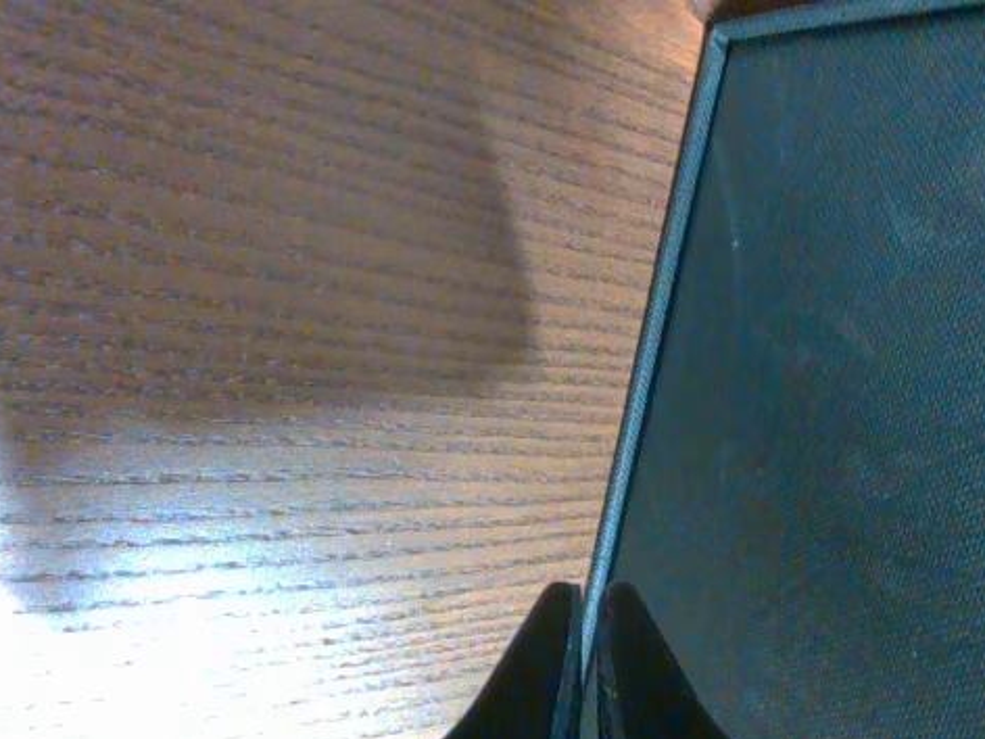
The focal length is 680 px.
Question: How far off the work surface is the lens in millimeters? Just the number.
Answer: 103

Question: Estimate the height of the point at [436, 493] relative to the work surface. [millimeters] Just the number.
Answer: 0

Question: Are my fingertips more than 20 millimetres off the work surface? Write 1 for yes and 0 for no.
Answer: 1

